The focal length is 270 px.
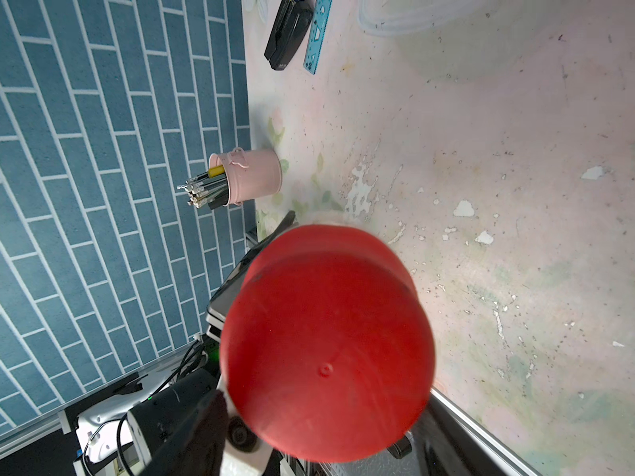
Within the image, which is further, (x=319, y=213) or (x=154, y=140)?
(x=154, y=140)

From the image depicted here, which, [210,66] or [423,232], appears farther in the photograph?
[210,66]

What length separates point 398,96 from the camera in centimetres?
32.5

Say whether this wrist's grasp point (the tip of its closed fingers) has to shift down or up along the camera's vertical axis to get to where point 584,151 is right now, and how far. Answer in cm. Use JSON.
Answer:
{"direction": "up", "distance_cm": 11.8}

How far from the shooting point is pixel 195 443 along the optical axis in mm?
75

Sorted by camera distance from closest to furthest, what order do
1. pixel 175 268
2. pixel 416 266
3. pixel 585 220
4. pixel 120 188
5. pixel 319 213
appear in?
pixel 585 220, pixel 416 266, pixel 319 213, pixel 120 188, pixel 175 268

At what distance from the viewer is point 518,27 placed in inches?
9.16

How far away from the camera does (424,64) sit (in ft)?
0.97

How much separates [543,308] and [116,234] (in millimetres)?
708

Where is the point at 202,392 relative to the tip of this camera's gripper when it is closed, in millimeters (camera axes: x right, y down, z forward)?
(-111, 88, 163)

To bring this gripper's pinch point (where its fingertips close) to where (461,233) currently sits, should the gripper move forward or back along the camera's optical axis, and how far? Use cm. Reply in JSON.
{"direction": "forward", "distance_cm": 21.4}

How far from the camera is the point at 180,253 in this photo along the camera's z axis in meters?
0.66

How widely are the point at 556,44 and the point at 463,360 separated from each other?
313 millimetres

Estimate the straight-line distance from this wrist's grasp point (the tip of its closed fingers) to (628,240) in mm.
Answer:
276

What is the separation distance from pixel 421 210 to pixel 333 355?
0.30m

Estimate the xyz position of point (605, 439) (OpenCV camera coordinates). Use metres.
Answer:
(0.271, 0.177, 0.253)

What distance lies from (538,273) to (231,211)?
2.085 ft

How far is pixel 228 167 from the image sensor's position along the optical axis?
480 mm

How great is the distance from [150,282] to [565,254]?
74.4cm

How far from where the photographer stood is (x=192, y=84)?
547 millimetres

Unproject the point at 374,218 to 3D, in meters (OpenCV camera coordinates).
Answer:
(0.083, -0.025, 0.395)

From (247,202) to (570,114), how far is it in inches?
25.43

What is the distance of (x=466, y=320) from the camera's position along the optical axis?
12.90 inches

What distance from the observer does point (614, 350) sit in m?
0.23

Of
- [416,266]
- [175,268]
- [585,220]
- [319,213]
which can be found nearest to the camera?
[585,220]

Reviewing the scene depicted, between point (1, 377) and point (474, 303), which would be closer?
point (474, 303)

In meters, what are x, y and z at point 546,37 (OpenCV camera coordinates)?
(0.181, -0.148, 0.222)
